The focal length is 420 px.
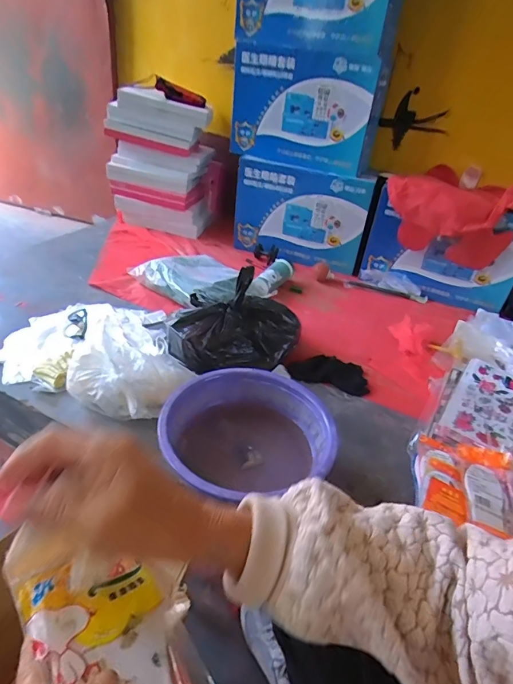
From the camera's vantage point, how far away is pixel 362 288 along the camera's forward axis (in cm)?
139.4

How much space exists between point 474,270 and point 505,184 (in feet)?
3.45

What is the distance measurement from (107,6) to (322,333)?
1439 millimetres

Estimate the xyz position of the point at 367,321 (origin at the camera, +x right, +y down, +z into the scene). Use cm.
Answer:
(31.9, -6.0, 120.7)

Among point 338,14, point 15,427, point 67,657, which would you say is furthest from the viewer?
point 338,14

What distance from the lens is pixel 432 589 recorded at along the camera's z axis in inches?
10.90

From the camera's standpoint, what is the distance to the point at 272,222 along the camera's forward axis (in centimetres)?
143.8

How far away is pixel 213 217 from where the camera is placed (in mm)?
1668

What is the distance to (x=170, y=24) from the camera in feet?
4.68

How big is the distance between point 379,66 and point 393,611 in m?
1.27

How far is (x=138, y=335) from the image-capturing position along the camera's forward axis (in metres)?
1.02

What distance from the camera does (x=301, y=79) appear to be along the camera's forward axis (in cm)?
122.8

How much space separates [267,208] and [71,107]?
1.02 m

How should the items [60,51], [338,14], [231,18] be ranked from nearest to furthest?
[338,14] < [231,18] < [60,51]

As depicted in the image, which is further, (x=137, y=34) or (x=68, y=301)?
(x=137, y=34)

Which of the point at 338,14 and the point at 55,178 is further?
the point at 55,178

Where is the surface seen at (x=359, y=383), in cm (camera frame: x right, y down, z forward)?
(23.7, 9.6, 96.6)

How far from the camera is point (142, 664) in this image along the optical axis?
265 mm

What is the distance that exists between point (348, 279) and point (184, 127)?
77.0 centimetres

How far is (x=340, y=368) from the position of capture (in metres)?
0.99

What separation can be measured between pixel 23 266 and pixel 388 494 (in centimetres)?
122.1

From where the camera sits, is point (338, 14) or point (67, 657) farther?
point (338, 14)

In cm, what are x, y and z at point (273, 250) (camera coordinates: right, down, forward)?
(6.1, -31.7, 145.3)
